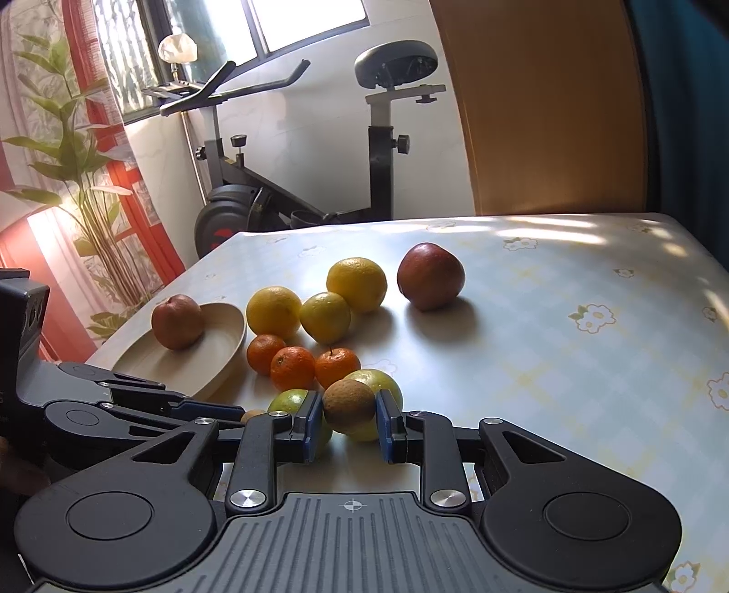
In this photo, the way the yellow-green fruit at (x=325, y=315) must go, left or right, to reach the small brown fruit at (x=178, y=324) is left.
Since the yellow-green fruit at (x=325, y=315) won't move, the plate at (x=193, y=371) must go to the right in the image to meet it.
